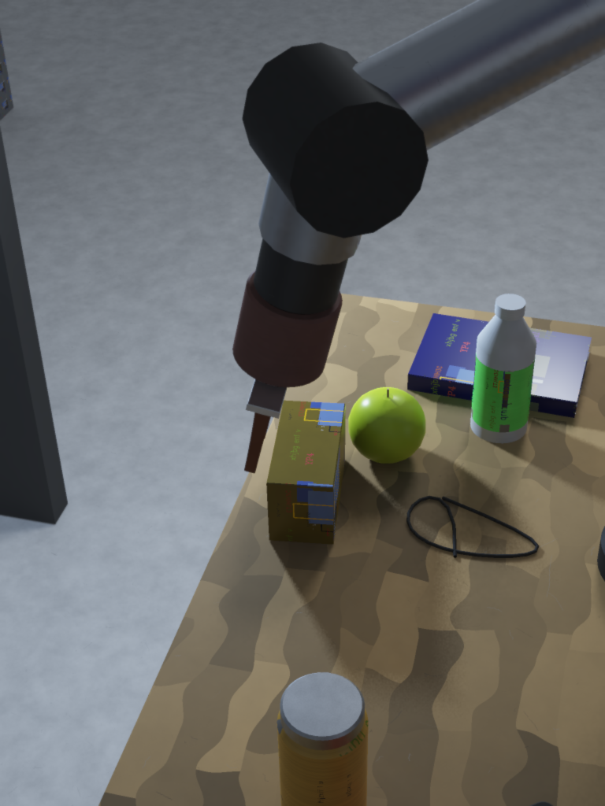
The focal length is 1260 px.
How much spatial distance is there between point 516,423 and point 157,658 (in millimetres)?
1213

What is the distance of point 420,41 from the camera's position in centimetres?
74.4

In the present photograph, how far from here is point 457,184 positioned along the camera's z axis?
3780 mm

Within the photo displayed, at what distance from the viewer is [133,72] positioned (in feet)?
14.73

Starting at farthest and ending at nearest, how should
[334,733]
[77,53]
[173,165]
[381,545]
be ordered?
1. [77,53]
2. [173,165]
3. [381,545]
4. [334,733]

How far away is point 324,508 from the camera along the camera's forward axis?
1.20 meters

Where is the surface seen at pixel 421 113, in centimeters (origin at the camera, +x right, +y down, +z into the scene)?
(7.0, -16.9, 73.7)

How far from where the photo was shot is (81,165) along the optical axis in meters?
3.93

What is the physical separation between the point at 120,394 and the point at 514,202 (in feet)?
4.54

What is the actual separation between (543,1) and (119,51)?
13.535 ft

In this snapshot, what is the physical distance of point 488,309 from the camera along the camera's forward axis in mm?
3242

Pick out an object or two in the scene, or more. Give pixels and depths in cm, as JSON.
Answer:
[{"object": "bottle", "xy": [503, 374], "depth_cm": 128.6}]

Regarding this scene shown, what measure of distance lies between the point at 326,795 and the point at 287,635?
0.23 metres

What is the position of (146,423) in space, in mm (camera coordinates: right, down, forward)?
(-359, 46, 2898)

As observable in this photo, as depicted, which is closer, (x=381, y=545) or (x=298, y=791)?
(x=298, y=791)

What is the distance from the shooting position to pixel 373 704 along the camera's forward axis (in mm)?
1071

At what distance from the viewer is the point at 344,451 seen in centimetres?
131.0
